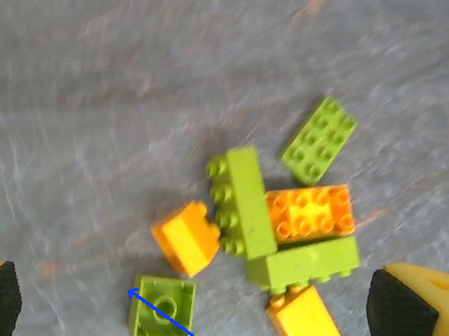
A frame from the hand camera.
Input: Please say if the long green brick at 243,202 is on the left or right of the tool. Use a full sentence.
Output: The long green brick at 243,202 is positioned to the gripper's right.
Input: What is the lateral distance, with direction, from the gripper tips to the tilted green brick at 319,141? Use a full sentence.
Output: To be in line with the tilted green brick at 319,141, the fingertips should slide 3.5 inches right.
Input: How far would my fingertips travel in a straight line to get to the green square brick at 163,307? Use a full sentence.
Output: The distance from the fingertips to the green square brick at 163,307 is 6.4 inches.
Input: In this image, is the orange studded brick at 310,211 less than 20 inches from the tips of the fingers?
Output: Yes.
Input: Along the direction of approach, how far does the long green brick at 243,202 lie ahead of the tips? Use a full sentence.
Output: For the fingertips to be even with the long green brick at 243,202, the arm must advance 5.4 inches.
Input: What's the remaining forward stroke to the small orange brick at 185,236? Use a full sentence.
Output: The approach-axis offset between the TCP and the small orange brick at 185,236 is 4.5 inches.
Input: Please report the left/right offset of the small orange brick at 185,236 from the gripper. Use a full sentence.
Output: The side offset from the fingertips to the small orange brick at 185,236 works out to 0.2 inches left.
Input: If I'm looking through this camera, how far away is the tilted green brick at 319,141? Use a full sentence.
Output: From the viewpoint of this photo, the tilted green brick at 319,141 is 11.8 inches away.
